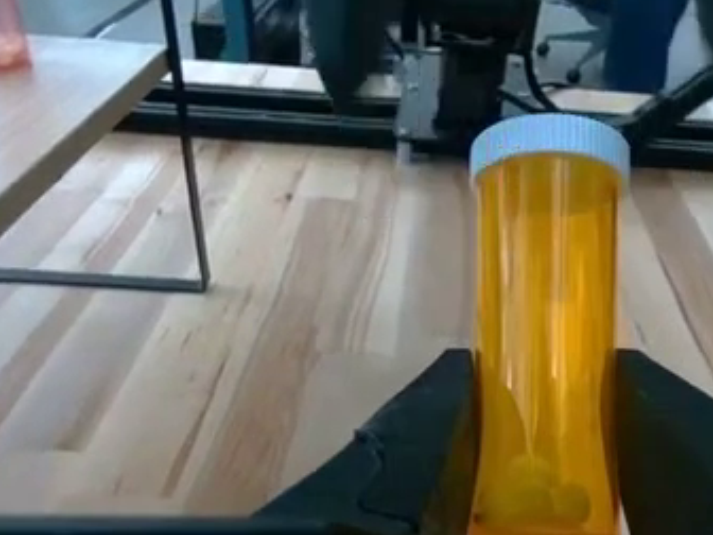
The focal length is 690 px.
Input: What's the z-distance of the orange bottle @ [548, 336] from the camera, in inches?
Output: approx. 3.6 inches
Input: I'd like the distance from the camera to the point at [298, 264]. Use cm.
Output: approx. 45.7 centimeters
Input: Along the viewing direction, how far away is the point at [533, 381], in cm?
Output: approx. 9.1 centimeters
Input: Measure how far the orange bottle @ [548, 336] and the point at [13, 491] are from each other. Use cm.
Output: approx. 29.8 centimeters
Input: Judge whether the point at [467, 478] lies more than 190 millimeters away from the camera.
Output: no
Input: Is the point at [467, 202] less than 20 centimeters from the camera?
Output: no
